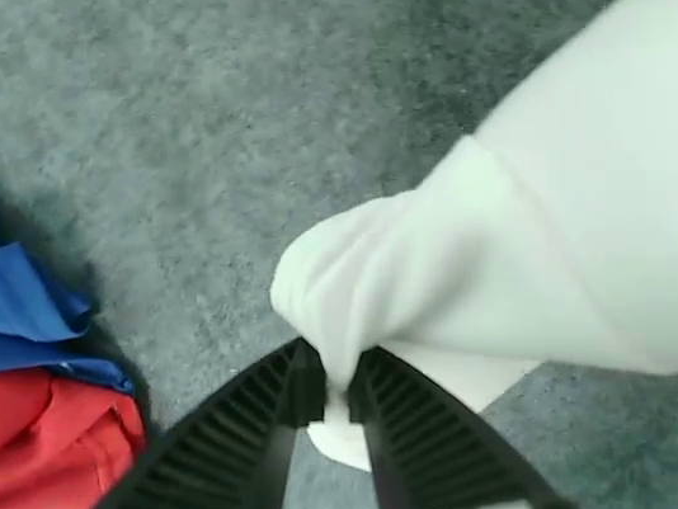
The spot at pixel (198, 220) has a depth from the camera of 25.8 centimeters.
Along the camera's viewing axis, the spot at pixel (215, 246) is 25.9 centimeters out.
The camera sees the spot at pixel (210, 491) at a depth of 8.5 centimeters.
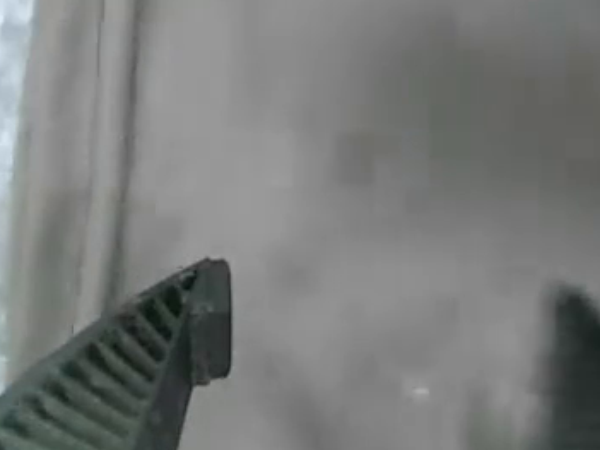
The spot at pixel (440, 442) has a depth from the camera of 16.6 centimeters.
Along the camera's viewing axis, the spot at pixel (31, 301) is 17.0 centimeters out.
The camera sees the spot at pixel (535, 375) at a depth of 16.0 centimeters.
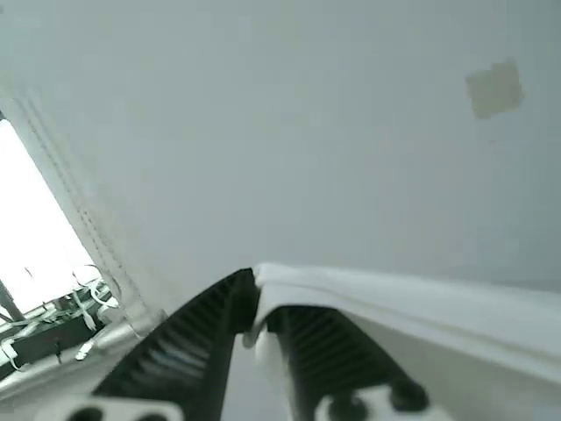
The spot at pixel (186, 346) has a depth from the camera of 9.4 centimeters.
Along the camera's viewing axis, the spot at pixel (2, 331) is 97.4 centimeters out.
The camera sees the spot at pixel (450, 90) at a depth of 48.5 centimeters.
